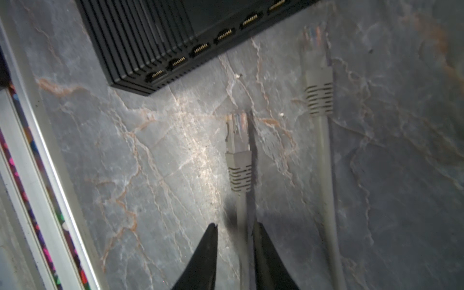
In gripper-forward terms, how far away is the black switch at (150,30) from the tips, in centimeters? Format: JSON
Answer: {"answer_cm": 3.0}
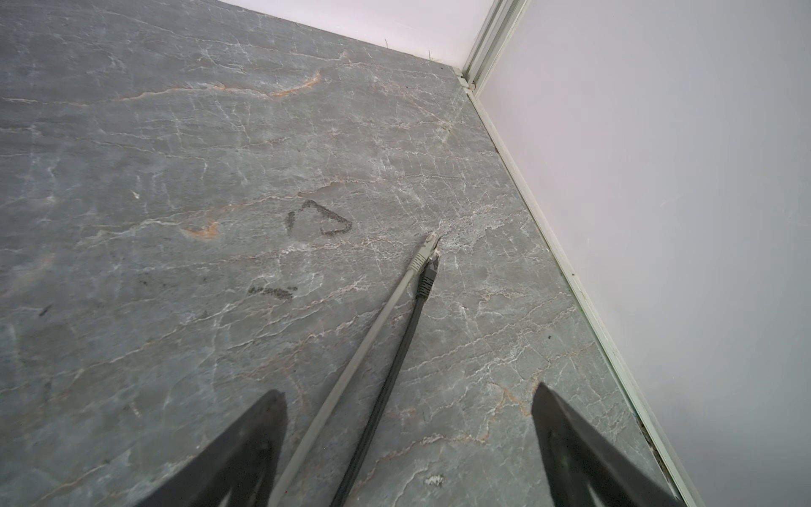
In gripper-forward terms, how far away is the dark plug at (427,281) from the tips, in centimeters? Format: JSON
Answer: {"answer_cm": 11.9}
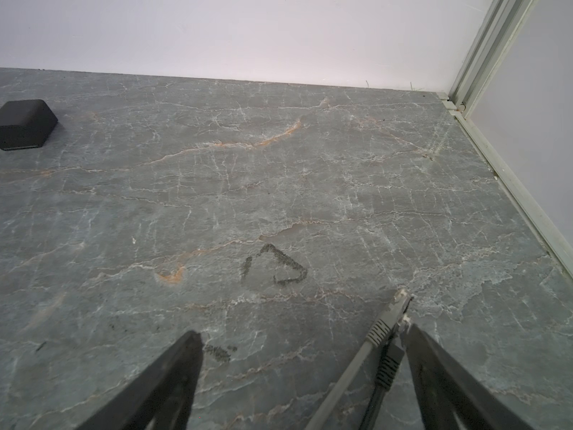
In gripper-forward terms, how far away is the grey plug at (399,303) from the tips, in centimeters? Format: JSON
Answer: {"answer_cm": 5.8}
